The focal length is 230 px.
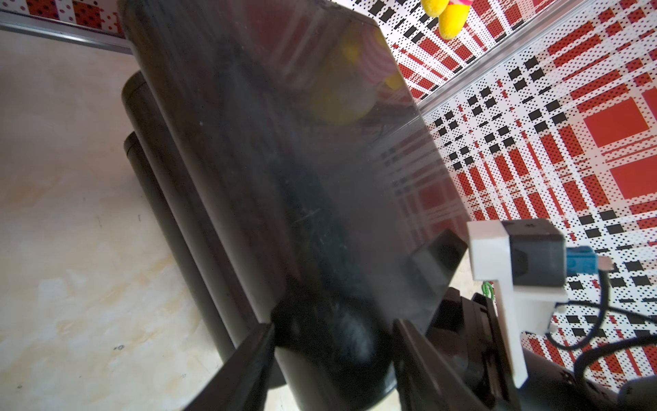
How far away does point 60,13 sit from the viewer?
0.749 ft

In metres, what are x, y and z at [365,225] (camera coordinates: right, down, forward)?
(0.017, 0.010, 0.113)

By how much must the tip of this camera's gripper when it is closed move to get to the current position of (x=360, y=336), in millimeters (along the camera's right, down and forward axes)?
(11, -6, -13)

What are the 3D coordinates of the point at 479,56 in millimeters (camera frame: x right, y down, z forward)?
(371, -340, 570)

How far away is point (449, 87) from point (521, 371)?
2.228 feet

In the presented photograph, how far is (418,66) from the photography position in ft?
1.778

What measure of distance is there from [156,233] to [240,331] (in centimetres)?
13.5

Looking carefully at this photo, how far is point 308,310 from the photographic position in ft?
0.262

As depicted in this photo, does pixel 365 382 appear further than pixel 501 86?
No

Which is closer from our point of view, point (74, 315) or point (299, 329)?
point (299, 329)

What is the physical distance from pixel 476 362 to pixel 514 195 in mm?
627

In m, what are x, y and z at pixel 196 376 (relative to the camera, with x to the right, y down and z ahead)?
(-0.111, 0.136, 0.192)

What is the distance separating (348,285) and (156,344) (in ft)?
0.627

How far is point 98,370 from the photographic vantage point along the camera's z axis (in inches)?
6.37

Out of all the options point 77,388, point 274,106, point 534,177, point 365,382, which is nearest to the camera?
point 365,382

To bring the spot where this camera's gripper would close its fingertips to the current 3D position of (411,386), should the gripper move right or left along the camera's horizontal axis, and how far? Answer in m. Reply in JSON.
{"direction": "right", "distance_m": 0.027}

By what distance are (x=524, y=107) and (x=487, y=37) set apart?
184 millimetres

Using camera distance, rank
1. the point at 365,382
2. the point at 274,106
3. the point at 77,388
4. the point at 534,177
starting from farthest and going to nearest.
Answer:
the point at 534,177 → the point at 77,388 → the point at 274,106 → the point at 365,382

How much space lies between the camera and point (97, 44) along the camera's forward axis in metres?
0.230

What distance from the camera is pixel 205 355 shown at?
0.657 feet

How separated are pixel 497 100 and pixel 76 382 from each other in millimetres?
829

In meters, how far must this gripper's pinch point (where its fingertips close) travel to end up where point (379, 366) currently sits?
0.022

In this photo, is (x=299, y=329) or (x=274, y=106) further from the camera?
(x=274, y=106)

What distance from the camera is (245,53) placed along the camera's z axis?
0.353 ft

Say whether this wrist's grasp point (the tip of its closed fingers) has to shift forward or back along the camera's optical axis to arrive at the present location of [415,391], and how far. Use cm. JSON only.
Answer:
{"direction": "back", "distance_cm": 2.2}

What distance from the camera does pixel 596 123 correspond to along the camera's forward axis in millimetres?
487

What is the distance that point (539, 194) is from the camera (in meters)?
0.574
